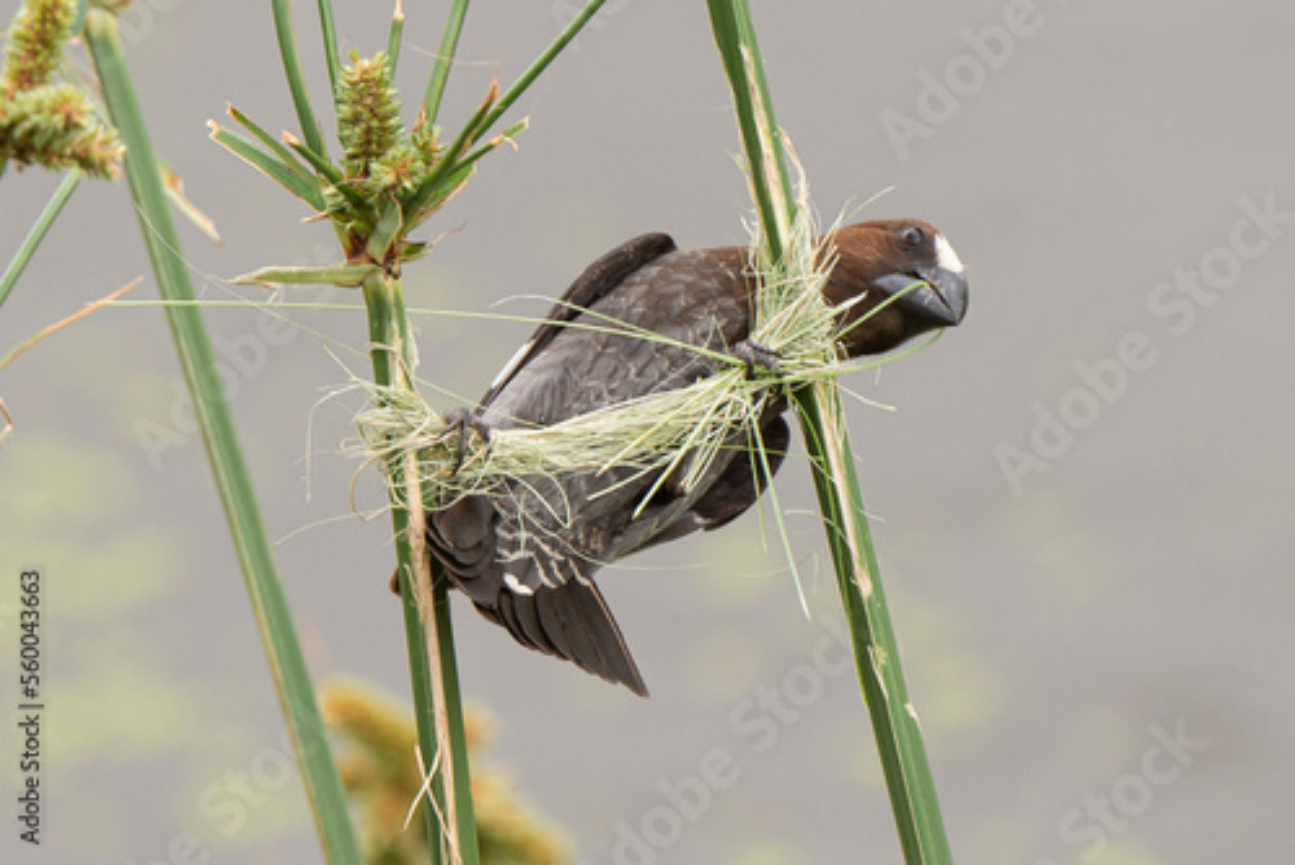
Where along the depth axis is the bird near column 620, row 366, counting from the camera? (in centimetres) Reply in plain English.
The distance from the camera to the bird near column 620, row 366 comes out to 50.9cm.
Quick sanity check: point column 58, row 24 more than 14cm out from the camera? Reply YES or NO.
YES
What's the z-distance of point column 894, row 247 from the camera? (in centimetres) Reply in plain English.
Point column 894, row 247 is at a depth of 53.1cm.
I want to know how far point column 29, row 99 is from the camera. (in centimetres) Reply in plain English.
The distance from the camera to point column 29, row 99 is 30.0cm.
